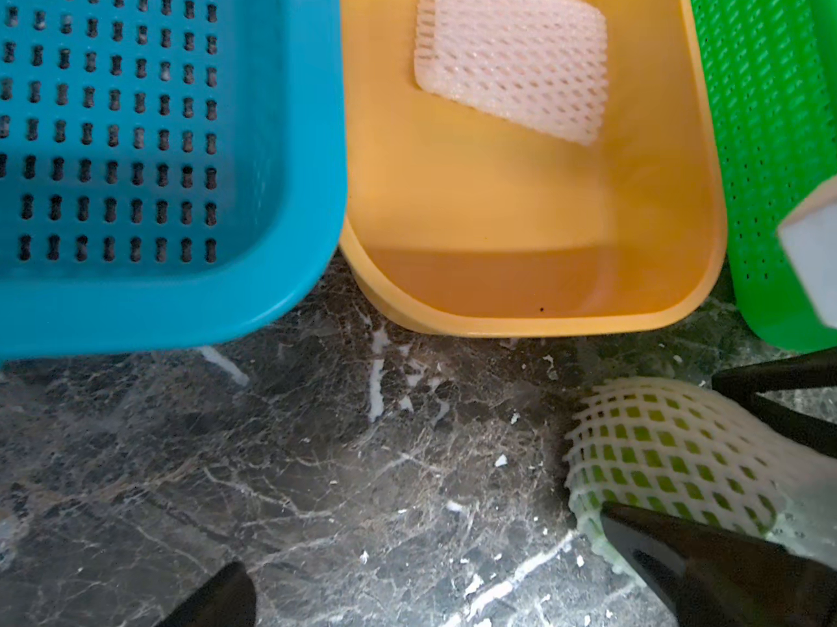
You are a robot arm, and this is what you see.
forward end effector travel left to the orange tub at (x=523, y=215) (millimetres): 168
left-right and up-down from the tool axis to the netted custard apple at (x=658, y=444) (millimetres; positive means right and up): 78, -26
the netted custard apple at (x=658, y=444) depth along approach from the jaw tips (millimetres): 75
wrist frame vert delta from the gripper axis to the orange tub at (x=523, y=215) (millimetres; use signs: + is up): 38
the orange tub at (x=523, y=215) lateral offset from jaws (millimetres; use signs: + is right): 32
